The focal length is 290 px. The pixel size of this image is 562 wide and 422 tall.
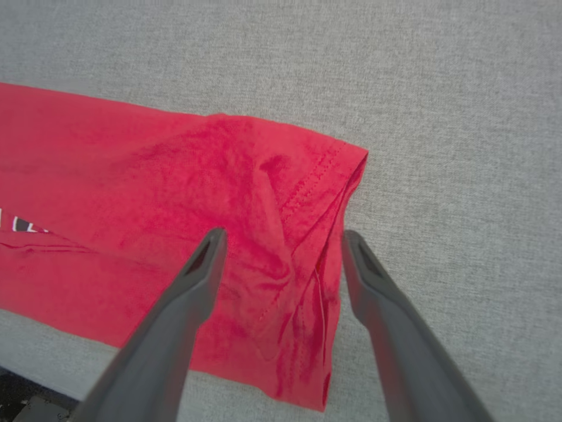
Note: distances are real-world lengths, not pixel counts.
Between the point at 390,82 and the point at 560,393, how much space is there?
180 millimetres

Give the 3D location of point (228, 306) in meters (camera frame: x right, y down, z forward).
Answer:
(-0.029, 0.053, 0.158)

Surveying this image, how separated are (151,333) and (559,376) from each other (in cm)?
18.6

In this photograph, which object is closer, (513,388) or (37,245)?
(513,388)

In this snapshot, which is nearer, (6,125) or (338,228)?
(338,228)

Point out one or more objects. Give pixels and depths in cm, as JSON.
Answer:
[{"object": "garment", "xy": [132, 176], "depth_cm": 17.4}]

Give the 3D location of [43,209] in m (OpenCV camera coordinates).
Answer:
(-0.160, -0.001, 0.185)

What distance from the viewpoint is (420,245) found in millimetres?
151

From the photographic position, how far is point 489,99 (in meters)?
0.16

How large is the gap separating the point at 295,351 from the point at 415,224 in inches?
3.60

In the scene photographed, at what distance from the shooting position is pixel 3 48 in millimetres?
225

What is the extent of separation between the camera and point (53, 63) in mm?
209

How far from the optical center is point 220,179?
160 mm

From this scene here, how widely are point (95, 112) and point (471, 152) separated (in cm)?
23.2

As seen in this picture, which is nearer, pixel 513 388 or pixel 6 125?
pixel 513 388

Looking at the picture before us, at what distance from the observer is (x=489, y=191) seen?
150 mm

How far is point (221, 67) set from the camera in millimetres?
185

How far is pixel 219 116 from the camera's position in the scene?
16.5cm
